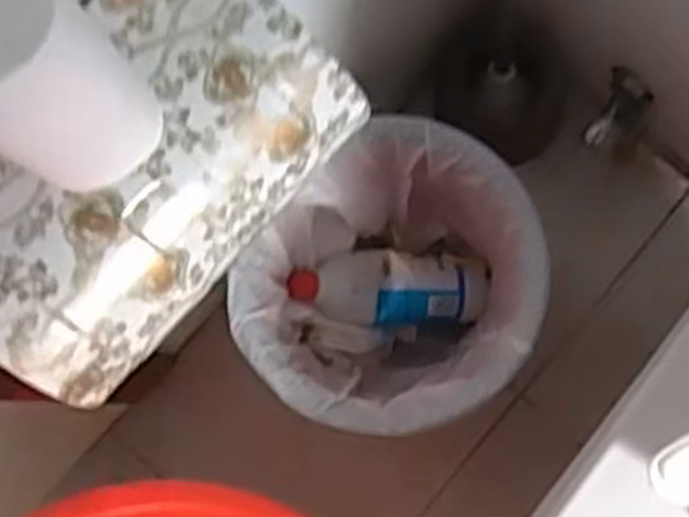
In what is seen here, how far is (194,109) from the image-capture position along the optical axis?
47.0cm

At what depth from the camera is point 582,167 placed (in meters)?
1.088

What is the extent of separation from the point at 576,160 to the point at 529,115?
7.8 centimetres

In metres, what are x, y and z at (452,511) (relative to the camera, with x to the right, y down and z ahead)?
(0.113, 0.260, 1.051)

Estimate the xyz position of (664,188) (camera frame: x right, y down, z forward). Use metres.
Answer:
(0.358, -0.078, 1.096)

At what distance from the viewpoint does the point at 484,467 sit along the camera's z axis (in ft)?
3.471

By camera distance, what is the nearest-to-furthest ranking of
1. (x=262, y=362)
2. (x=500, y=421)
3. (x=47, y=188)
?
(x=47, y=188)
(x=262, y=362)
(x=500, y=421)

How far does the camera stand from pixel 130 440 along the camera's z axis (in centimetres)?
108.9

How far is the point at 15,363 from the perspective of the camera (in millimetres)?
470

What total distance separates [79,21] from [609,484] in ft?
1.487

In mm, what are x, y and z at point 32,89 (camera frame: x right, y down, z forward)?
(-105, -58, 356)

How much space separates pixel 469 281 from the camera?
40.98 inches

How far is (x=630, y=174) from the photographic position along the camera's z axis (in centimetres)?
109.7

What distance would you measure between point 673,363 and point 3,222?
44.5 cm

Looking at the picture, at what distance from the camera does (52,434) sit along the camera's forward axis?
1.090 metres

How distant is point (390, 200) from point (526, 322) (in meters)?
0.205

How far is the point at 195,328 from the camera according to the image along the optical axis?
1.089 meters

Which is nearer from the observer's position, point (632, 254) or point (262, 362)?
point (262, 362)

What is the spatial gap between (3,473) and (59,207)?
2.309 ft

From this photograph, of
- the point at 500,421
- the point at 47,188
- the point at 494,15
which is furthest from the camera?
the point at 500,421

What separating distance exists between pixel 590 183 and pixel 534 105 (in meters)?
0.113

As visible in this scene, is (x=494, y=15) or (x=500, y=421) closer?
(x=494, y=15)

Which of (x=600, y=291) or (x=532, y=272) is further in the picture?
(x=600, y=291)
